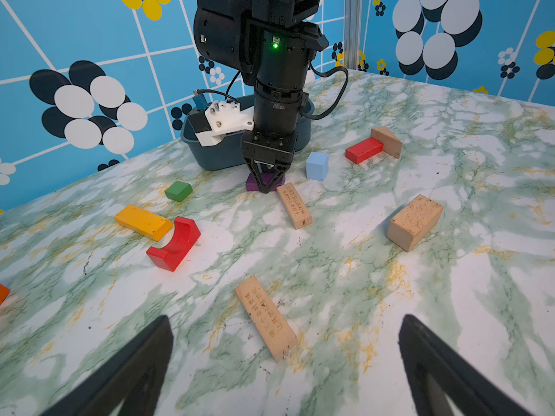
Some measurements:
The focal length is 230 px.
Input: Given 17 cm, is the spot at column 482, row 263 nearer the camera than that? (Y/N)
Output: N
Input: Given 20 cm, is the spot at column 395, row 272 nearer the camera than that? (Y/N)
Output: N
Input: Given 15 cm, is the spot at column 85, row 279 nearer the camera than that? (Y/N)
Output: N
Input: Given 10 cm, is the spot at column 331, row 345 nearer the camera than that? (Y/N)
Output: N
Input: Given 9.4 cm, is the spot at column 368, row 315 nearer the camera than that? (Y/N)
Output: N
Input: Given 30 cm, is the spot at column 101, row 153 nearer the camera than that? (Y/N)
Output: N
